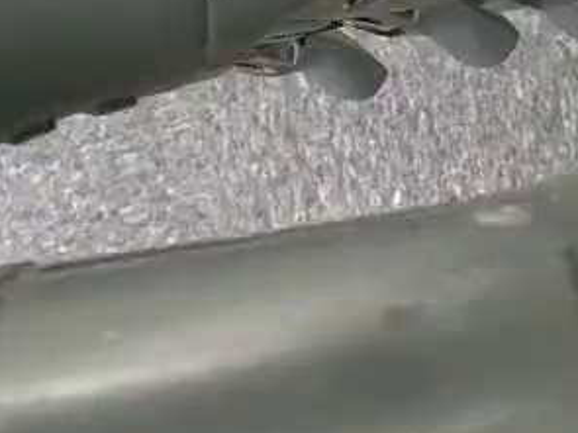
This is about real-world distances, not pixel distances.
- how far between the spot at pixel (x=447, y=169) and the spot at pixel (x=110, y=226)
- 411 millimeters
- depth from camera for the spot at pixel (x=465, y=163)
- 793 millimeters
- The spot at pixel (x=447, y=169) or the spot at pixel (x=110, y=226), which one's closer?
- The spot at pixel (x=447, y=169)
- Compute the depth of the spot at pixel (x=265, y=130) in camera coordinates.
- 928 millimeters
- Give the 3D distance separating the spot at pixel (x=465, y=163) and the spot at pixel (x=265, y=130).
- 236 millimeters
